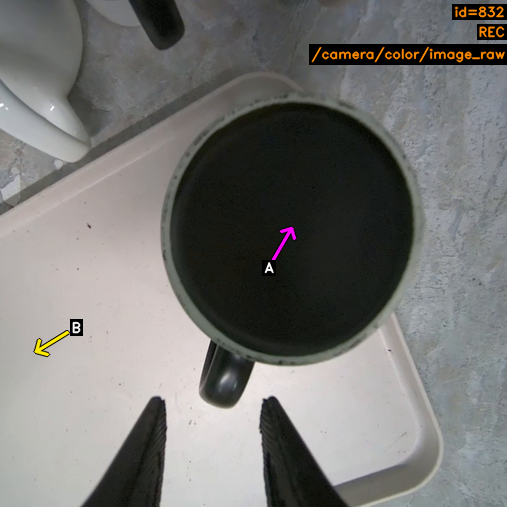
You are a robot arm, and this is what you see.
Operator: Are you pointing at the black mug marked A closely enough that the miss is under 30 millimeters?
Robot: Nope.
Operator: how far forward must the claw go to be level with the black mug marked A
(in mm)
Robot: Approximately 19 millimeters.
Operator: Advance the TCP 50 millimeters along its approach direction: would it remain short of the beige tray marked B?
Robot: Yep.
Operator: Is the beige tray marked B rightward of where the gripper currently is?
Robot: Nope.
